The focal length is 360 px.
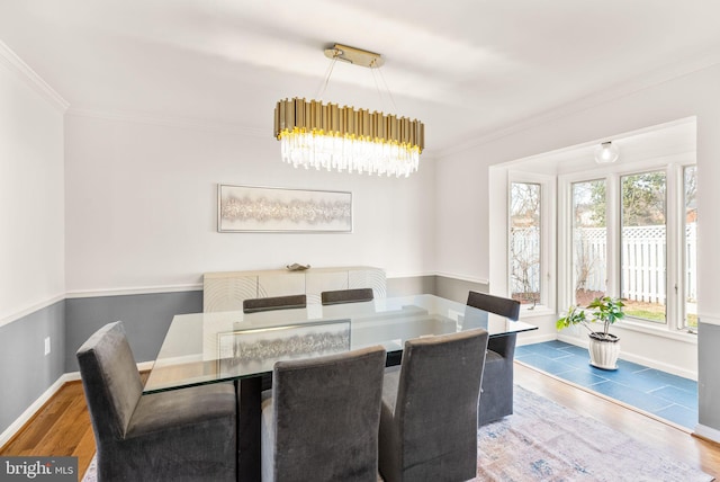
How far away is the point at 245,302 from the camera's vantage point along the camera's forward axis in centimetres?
279

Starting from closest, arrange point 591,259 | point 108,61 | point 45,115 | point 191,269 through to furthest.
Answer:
point 108,61
point 45,115
point 191,269
point 591,259

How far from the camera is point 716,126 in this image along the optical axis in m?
2.31

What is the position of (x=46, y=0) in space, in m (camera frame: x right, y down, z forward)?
(-1.56, -1.20, 1.80)

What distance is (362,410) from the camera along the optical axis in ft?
5.00

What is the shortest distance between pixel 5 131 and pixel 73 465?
2.12 m

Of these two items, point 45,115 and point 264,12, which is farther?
point 45,115

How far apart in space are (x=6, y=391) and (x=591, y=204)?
5628 millimetres

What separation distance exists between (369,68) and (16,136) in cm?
246

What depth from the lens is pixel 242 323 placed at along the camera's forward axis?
244cm

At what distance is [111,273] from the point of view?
134 inches

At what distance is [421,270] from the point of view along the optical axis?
4.88 m

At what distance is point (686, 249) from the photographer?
137 inches

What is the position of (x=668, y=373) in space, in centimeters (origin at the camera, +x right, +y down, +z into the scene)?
(301, 129, 351)

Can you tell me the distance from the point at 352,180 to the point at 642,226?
3.20 metres

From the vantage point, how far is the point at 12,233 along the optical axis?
95.0 inches

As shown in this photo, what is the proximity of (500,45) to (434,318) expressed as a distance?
71.9 inches

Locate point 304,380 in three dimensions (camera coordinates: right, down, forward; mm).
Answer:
(-214, 534, 1385)

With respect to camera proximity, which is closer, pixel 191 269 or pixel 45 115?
pixel 45 115

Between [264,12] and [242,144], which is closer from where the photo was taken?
[264,12]

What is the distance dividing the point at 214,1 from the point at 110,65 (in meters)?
1.19

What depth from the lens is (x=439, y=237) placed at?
4.92 metres

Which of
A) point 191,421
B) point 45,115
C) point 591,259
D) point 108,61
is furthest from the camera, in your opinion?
point 591,259
